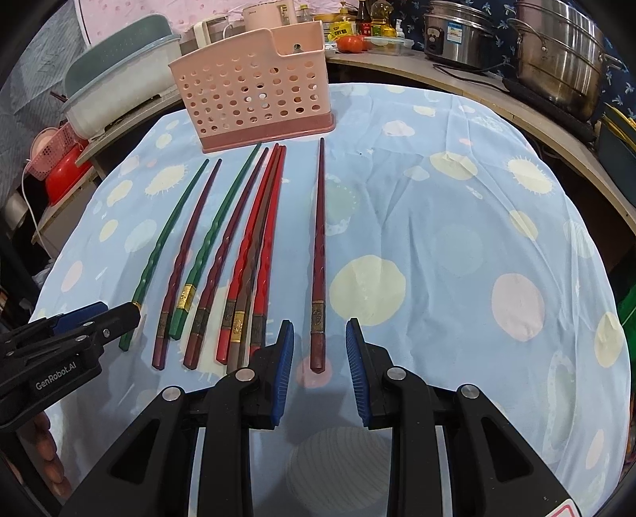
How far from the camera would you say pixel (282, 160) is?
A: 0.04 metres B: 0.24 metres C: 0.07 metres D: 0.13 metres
B: 0.24 metres
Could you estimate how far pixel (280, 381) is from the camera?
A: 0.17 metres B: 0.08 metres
B: 0.08 metres
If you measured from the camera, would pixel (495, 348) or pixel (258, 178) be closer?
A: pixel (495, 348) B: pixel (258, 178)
A: pixel (495, 348)
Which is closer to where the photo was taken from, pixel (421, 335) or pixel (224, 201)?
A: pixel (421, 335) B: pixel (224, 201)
A: pixel (421, 335)
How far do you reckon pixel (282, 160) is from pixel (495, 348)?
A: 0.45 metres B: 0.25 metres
B: 0.25 metres
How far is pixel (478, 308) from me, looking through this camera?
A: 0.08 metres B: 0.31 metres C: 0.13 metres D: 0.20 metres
C: 0.13 metres
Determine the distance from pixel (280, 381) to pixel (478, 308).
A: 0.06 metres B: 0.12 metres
B: 0.12 metres
